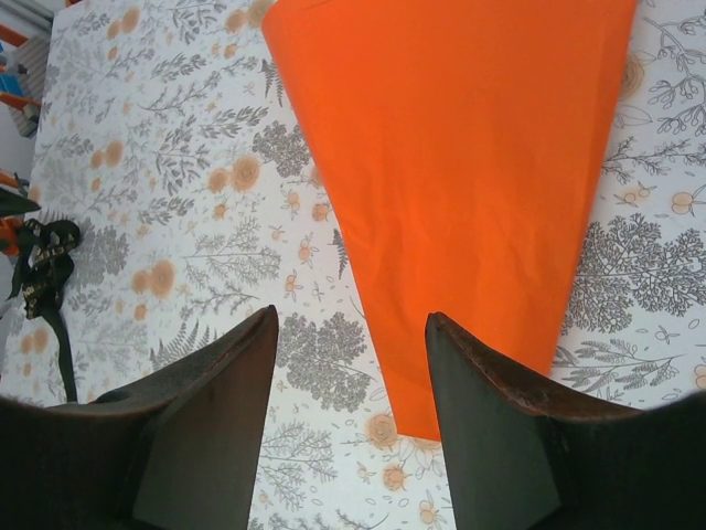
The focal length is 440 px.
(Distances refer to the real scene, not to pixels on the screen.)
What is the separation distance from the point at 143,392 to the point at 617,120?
355mm

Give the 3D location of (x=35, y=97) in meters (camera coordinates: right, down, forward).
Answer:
(-0.592, -0.306, 0.796)

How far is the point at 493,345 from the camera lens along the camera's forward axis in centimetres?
28.4

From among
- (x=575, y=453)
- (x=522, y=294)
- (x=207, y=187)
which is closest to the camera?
(x=575, y=453)

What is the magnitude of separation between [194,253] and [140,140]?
20.2 centimetres

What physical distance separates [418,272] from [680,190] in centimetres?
18.7

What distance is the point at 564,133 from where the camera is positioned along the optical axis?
0.979 ft

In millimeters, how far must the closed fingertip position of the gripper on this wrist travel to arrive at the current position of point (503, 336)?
171

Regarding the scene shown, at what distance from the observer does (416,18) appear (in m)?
0.316

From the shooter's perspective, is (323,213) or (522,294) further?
(323,213)

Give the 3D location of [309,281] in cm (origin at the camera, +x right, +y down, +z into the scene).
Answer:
(-4.5, 1.7, 42.9)

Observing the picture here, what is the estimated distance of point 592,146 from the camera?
0.297 meters

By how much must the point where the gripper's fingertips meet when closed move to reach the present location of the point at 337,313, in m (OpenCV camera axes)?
(-0.015, 0.028, 0.261)

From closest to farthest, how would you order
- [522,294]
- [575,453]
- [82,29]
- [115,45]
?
1. [575,453]
2. [522,294]
3. [115,45]
4. [82,29]

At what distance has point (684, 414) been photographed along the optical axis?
37 mm

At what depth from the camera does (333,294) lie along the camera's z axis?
414 millimetres

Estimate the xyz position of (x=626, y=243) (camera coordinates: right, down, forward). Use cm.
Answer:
(19.1, -1.4, 30.4)

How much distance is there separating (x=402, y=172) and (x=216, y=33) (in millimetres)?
387

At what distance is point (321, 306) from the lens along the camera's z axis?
41.9cm

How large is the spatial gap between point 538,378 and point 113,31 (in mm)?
795

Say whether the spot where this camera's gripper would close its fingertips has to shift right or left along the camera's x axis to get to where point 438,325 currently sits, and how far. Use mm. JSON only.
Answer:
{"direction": "right", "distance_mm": 27}

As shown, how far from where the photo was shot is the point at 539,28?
0.304 meters

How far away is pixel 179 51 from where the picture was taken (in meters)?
0.572

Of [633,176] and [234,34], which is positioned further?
[234,34]

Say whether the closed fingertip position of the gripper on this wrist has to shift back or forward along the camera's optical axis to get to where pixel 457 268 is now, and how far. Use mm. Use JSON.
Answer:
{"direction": "forward", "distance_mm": 142}

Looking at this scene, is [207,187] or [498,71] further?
[207,187]

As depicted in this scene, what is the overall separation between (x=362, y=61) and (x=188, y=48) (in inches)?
14.21
